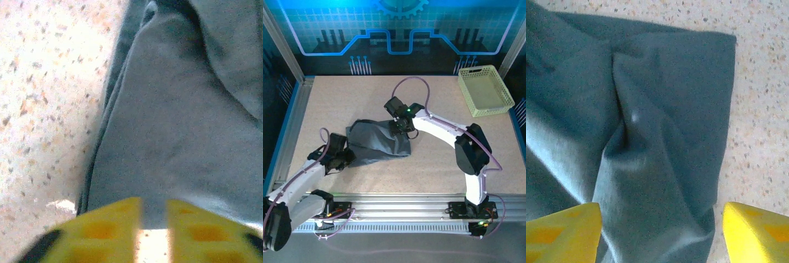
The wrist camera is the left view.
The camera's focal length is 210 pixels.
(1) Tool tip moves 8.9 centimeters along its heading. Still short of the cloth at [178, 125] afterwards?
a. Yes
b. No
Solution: b. No
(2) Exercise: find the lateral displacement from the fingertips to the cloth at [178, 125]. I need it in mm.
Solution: 16 millimeters right.
